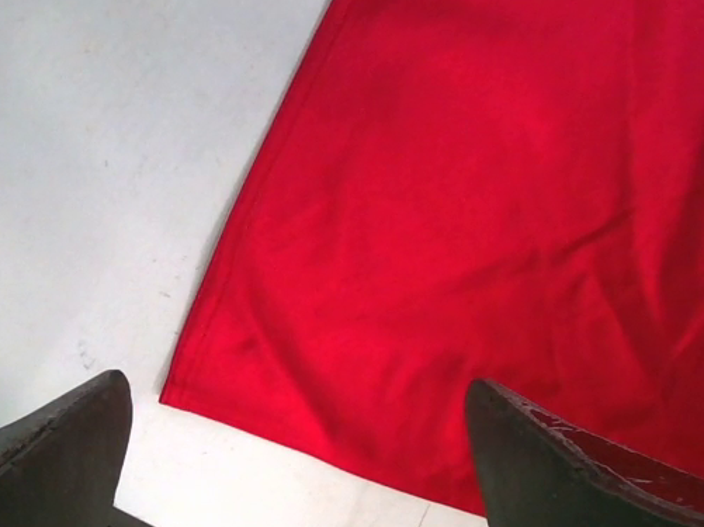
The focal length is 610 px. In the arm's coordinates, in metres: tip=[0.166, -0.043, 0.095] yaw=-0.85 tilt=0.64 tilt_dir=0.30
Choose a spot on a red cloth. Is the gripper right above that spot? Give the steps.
Red cloth: at (562, 205)
Where the gripper would land: (227, 302)
Gap right in the image ≈ 0.148 m
Gap up in the image ≈ 0.032 m
Image right, in the arm's axes = (cos(yaw), sin(yaw)) = (cos(-0.85), sin(-0.85)) = (0.660, -0.751)
Image up, in the arm's axes = (-sin(yaw), cos(yaw)) = (0.751, 0.660)
Move = gap right * image right + gap up * image up = 0.148 * (0.660, -0.751) + 0.032 * (0.751, 0.660) = (0.122, -0.090) m
New position = tip + move = (0.166, -0.043) + (0.122, -0.090) = (0.288, -0.133) m
Distance to move = sqrt(0.122^2 + (-0.090)^2) = 0.152 m
Lined up (within 0.02 m)? 0.152 >= 0.02, so no
